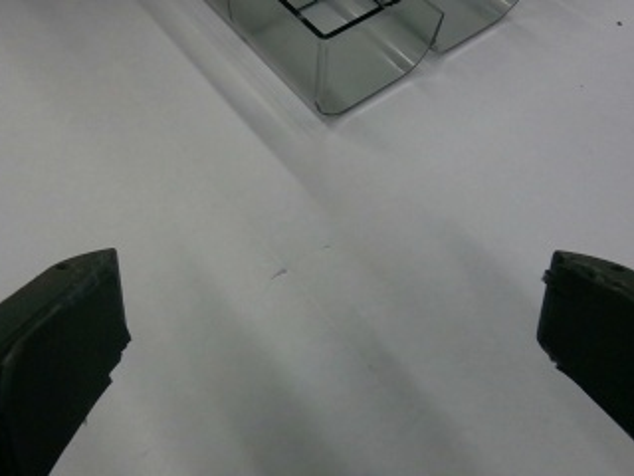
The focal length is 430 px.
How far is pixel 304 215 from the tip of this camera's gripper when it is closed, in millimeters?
48

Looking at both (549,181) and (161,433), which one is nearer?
(161,433)

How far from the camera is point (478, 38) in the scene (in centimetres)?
20.0

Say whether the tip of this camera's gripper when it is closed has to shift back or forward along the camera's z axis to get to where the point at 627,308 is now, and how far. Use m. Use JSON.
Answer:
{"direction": "back", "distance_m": 0.039}

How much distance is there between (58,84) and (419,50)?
0.509 ft

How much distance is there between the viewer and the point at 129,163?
6.45 inches

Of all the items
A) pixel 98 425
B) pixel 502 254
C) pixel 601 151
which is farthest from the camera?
pixel 601 151

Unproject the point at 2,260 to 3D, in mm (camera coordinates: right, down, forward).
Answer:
(-110, 8, 145)

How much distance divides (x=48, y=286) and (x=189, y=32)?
163mm

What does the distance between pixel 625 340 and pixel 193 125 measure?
15.5 cm

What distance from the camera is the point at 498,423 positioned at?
0.431 ft

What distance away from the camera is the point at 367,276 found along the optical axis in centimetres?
14.9

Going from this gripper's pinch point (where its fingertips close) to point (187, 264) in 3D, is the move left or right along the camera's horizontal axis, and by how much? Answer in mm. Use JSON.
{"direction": "left", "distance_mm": 48}

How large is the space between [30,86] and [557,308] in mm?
209

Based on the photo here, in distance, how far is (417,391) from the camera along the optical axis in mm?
134

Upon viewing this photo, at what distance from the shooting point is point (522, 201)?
0.164 metres

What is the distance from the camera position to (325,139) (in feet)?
0.566

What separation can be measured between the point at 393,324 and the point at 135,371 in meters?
0.083

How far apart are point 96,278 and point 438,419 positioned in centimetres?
10.6

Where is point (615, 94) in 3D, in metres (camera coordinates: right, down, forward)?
(0.127, -0.061, 0.189)

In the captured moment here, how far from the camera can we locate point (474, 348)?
0.141m

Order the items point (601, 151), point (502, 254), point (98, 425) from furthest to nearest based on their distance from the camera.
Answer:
point (601, 151) → point (502, 254) → point (98, 425)

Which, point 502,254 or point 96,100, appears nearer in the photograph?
point 502,254

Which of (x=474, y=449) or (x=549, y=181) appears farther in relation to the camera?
(x=549, y=181)

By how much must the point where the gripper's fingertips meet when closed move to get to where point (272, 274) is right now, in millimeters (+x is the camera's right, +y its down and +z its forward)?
(-18, 6, 35)

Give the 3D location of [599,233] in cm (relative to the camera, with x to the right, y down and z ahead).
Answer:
(10.2, -0.2, 16.0)

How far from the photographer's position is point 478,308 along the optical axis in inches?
5.75
